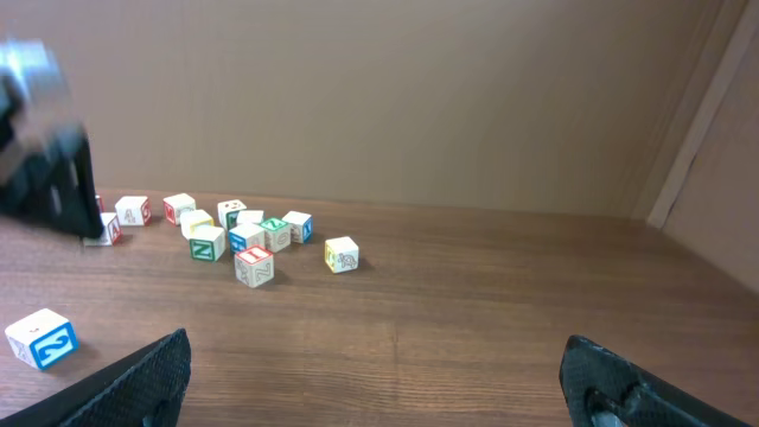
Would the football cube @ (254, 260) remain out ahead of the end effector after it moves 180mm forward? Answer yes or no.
Yes.
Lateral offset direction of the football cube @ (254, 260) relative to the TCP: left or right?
Left.
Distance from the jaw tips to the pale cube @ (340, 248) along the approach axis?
311mm.
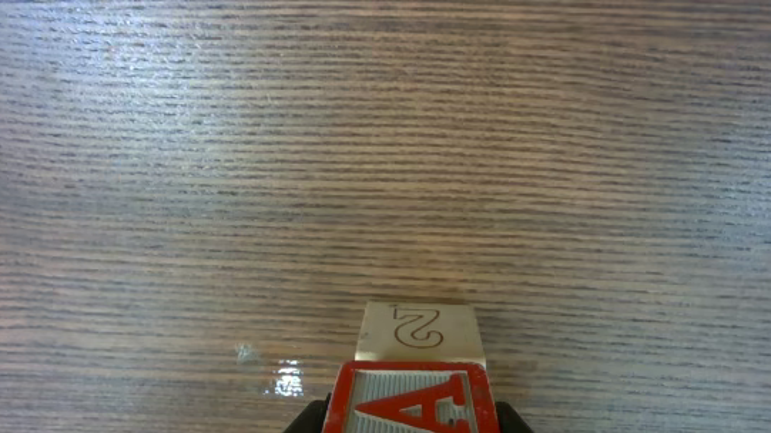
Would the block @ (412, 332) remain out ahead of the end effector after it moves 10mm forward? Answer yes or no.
Yes.
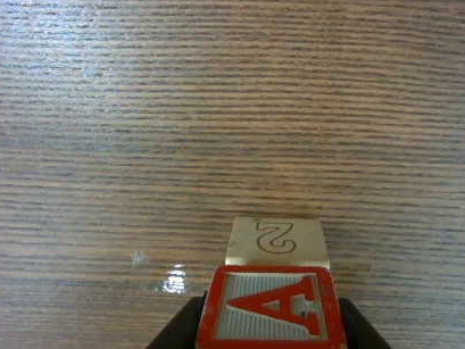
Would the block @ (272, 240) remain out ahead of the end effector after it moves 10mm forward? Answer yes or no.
Yes.
